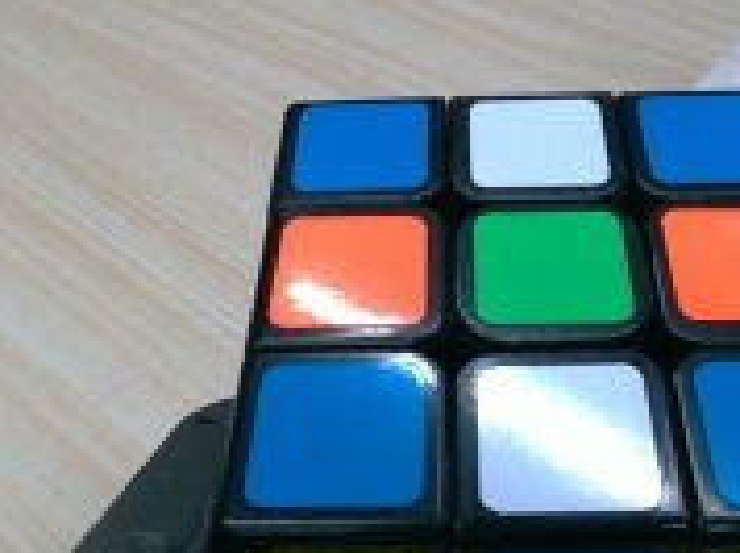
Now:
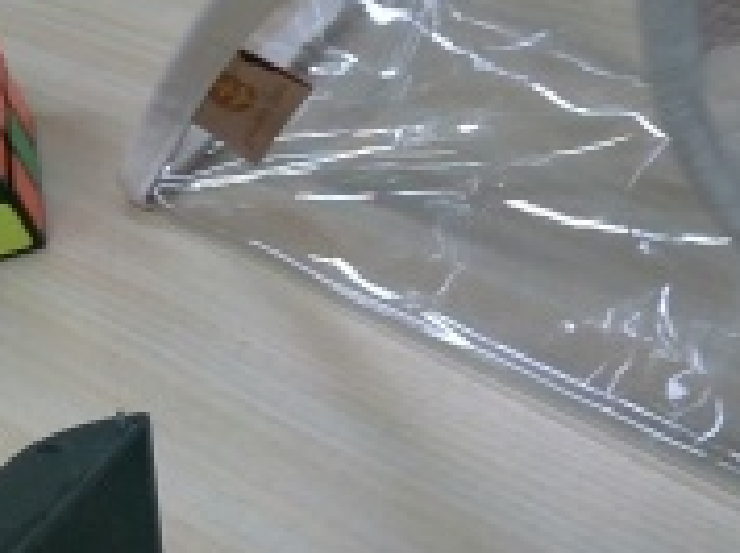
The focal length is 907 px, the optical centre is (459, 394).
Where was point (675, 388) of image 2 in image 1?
out of view
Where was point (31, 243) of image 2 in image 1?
hidden
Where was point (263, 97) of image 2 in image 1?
hidden
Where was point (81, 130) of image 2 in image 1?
hidden
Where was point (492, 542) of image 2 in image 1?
out of view
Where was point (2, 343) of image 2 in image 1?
hidden
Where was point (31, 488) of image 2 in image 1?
on the gripper
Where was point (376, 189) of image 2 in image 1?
out of view
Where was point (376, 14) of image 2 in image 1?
out of view
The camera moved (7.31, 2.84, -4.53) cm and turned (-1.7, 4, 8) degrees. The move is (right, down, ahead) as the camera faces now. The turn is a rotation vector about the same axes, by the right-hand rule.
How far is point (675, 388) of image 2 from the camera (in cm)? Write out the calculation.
Same point in image 1: out of view, so can't triangulate
Depth: about 18.8 cm
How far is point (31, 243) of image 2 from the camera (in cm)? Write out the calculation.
Same point in image 1: hidden, so can't triangulate
Depth: about 21.8 cm
